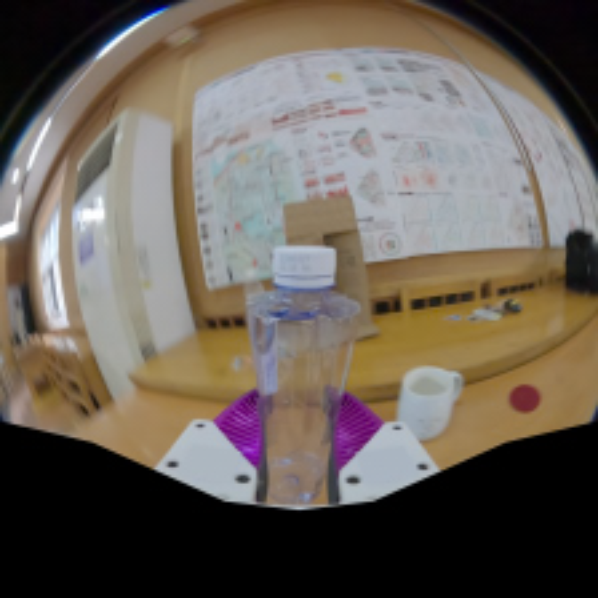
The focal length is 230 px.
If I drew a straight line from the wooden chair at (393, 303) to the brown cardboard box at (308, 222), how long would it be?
46.4 cm.
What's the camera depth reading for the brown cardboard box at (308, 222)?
64.8 cm.
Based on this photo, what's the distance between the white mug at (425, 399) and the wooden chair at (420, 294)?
62.6 cm.
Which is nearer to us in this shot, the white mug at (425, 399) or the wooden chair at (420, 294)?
The white mug.
